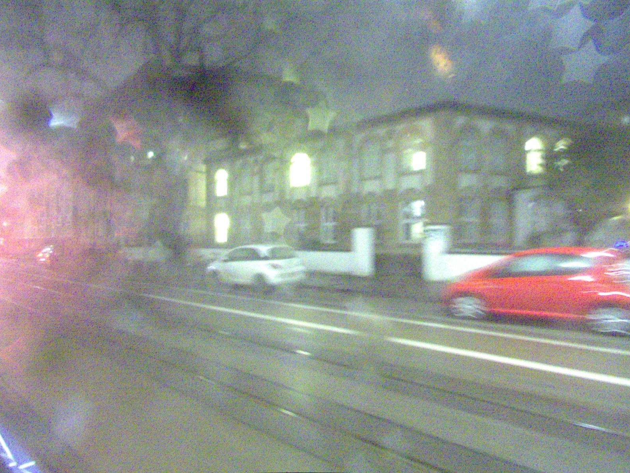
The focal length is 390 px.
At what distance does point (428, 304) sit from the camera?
33.2ft

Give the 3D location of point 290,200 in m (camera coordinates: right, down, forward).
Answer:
(-1.65, -2.39, 26.29)

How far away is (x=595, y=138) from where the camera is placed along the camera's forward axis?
14711mm

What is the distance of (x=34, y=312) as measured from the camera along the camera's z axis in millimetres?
8704

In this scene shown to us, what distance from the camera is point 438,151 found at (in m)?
19.5

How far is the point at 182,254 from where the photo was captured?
16778mm

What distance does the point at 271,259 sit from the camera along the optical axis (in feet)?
39.4

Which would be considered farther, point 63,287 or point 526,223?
point 526,223

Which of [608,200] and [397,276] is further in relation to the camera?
[397,276]

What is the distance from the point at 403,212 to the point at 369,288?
965cm

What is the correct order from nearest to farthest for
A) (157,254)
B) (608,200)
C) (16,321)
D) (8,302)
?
(16,321) → (8,302) → (608,200) → (157,254)

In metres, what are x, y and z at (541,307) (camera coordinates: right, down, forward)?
(4.09, 1.25, 7.20)

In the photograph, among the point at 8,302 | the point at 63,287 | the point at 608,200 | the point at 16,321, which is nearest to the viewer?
the point at 16,321

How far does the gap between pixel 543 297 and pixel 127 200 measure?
4286 cm

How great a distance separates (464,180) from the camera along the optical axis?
19.8 metres

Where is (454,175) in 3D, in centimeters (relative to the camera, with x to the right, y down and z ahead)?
(685, -290, 1941)

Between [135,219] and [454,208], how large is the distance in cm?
3329

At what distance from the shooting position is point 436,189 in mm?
19591

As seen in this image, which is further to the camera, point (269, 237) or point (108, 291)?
point (269, 237)

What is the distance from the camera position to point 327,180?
25.0 metres

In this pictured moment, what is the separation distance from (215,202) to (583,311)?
28.3 meters

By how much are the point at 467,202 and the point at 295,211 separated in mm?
10916

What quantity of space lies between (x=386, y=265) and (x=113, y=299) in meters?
11.4
